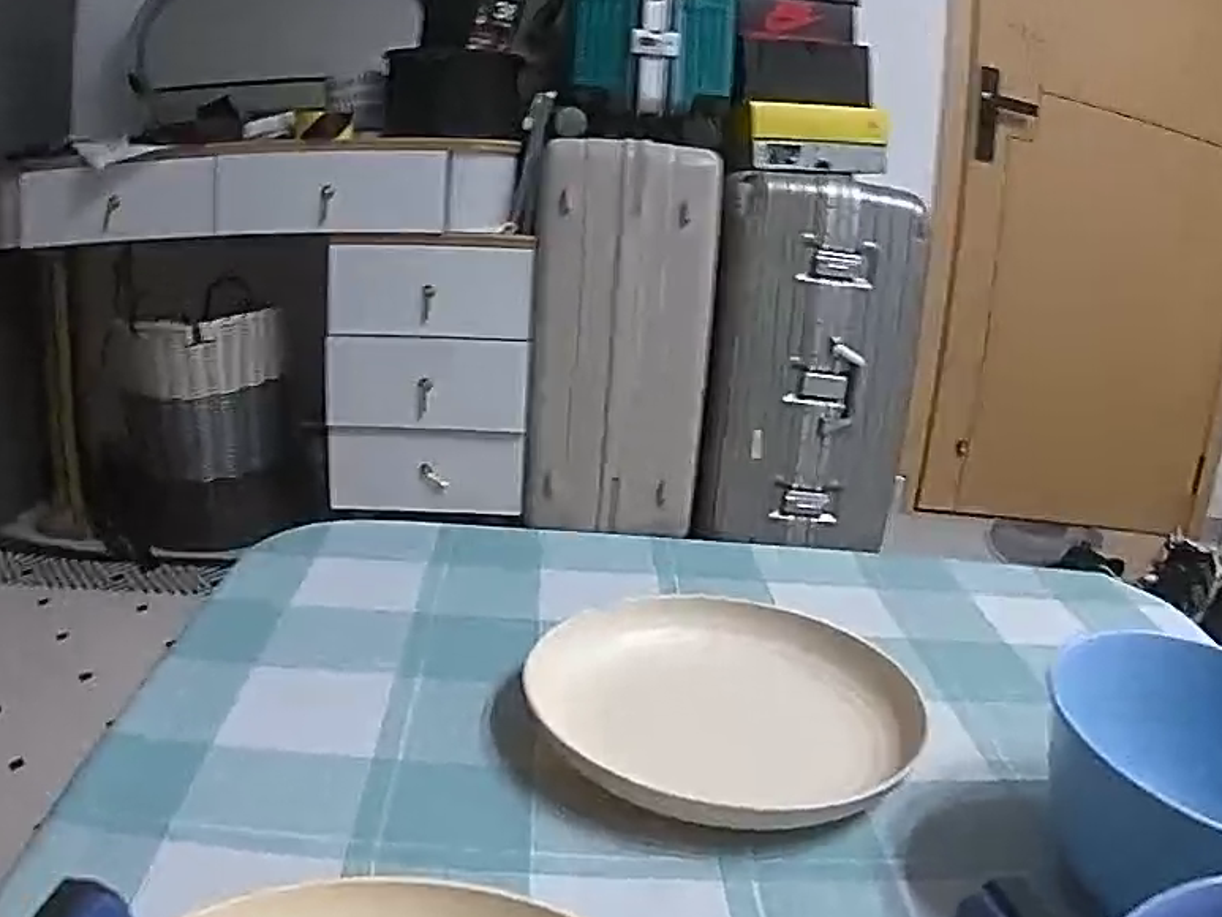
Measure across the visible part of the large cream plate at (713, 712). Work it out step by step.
Physical size ≈ 19.6 cm
Edges: (526, 690), (925, 735)
Size in the image = √((925 − 526)² + (735 − 690)²) = 402 px
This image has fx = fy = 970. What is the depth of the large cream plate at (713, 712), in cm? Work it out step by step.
Distance = focal length × physical size / size in the image = 970 × 19.6 / 402 = 47.3 cm
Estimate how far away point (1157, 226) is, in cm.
188.8
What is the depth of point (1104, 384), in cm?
206.9
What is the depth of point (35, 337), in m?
1.82
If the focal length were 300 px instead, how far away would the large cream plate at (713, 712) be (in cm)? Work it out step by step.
Distance = focal length × physical size / size in the image = 300 × 19.6 / 402 = 14.6 cm
